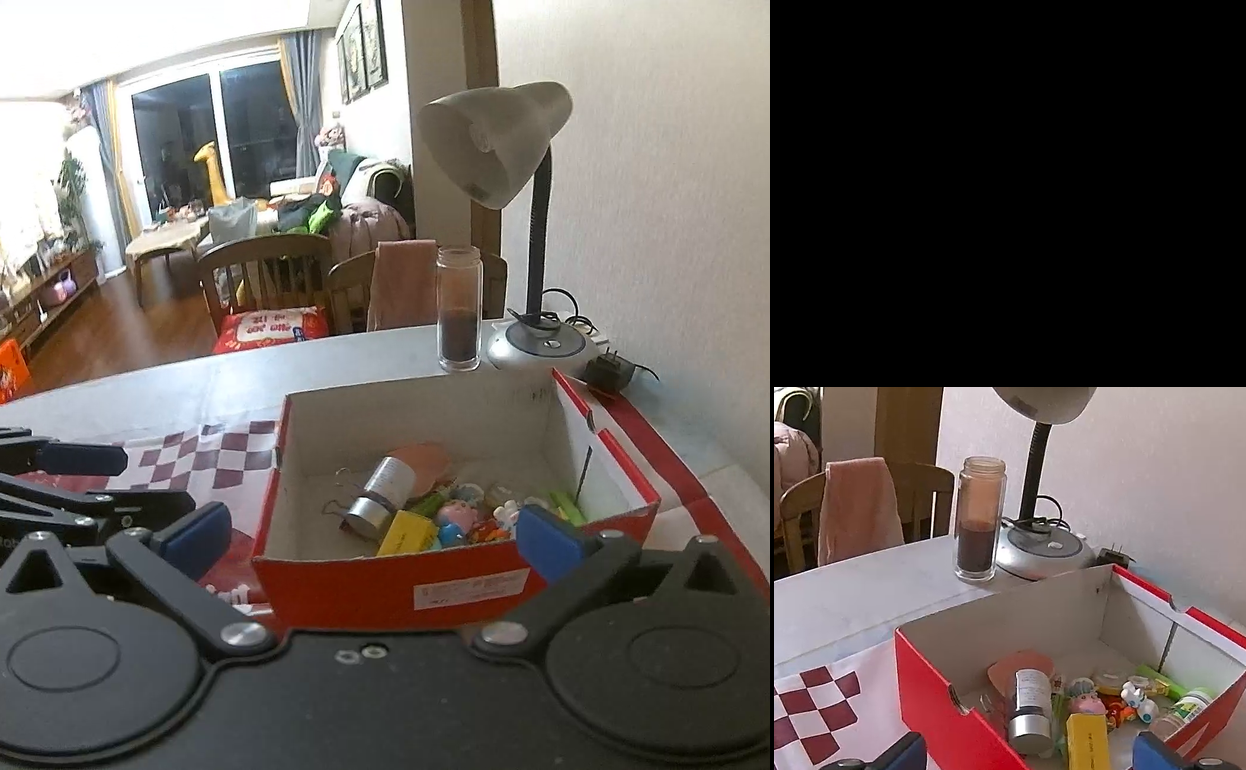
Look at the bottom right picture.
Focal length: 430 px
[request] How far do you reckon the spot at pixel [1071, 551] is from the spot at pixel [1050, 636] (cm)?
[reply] 24.7 centimetres
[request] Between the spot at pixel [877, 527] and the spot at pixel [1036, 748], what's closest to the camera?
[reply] the spot at pixel [1036, 748]
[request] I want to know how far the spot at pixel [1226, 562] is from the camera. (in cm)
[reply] 68.6 centimetres
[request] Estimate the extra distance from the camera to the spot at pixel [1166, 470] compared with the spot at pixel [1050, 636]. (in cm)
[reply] 25.3 centimetres
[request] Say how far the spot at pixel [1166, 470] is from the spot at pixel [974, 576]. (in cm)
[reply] 40.0 centimetres
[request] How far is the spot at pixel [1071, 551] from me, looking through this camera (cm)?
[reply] 69.1 centimetres
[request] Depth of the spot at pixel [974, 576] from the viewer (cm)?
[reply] 62.3 centimetres
